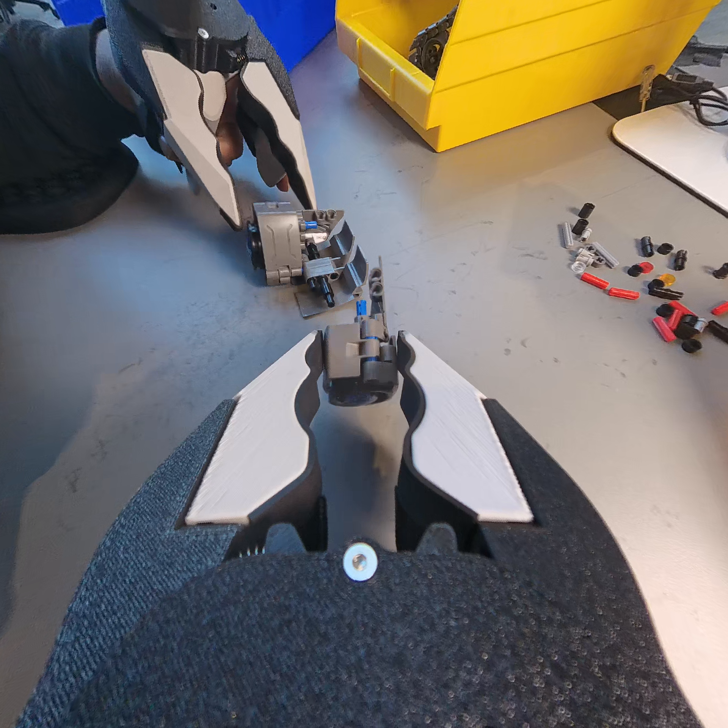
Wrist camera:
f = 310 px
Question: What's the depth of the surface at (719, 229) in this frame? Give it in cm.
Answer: approx. 21.8 centimetres

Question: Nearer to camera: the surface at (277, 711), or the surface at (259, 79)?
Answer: the surface at (277, 711)

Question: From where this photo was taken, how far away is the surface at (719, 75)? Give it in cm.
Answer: approx. 31.3 centimetres

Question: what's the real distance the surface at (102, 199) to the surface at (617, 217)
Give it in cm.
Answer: approx. 42.9 centimetres

